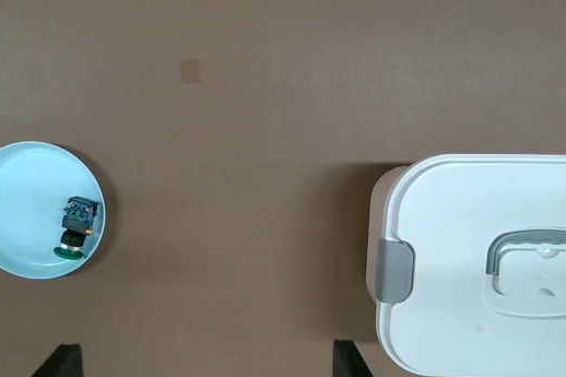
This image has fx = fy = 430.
Q: If the picture were rotated 270 degrees clockwise, would the recessed lid handle appear below or above the grey side clip?
A: Above.
Q: From the camera's view, which way, left or right, would the recessed lid handle need to slide to meet the gripper?
A: Left.
Q: If we cropped this photo down to only its right half, would the grey side clip still be in it?
A: Yes.
